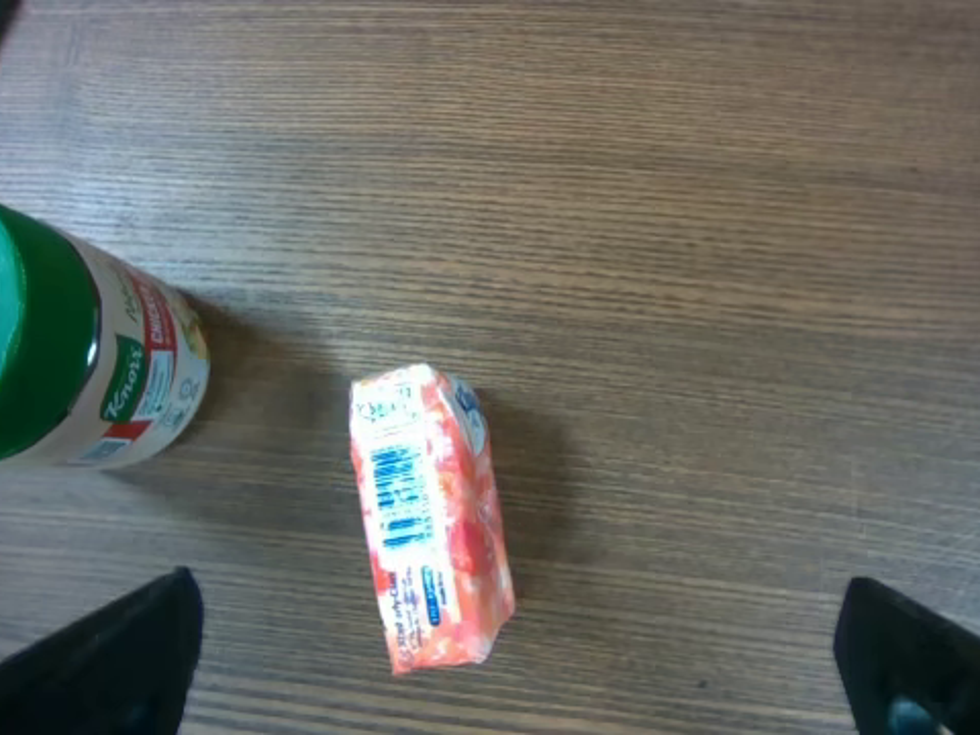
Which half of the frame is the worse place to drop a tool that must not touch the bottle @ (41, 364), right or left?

Left.

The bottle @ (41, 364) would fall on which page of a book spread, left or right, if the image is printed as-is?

Left.

